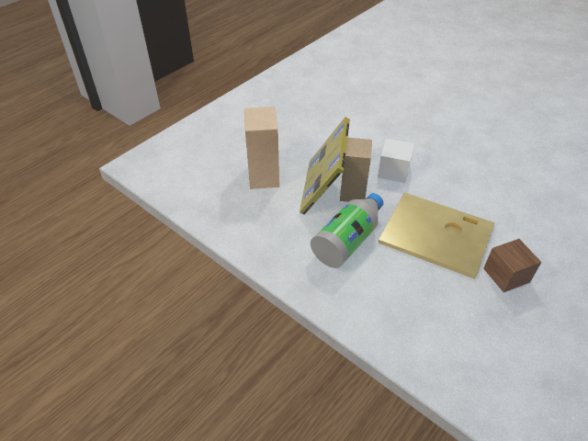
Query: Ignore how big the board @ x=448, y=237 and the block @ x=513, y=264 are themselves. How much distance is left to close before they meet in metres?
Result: 0.006 meters.
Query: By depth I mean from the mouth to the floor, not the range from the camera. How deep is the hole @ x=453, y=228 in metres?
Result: 0.006 meters.
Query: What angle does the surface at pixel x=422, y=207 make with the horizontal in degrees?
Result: 0°.
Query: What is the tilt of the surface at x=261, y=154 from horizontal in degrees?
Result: 90°.
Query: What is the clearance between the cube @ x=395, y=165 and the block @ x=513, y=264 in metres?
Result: 0.222 meters.
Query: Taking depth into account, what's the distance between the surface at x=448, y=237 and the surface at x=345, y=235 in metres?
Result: 0.189 meters.
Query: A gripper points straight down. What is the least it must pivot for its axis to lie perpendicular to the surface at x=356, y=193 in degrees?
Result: 90°.
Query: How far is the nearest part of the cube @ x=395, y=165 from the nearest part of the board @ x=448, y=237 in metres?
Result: 0.034 meters.
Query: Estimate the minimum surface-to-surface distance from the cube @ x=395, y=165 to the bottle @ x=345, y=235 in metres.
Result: 0.089 meters.
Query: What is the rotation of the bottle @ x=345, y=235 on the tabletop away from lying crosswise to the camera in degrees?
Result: 52°.
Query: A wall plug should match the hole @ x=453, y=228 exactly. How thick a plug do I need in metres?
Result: 0.029 meters.
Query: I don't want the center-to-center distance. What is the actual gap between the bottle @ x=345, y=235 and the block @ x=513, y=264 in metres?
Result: 0.178 meters.
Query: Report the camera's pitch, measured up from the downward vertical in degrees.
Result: 43°.
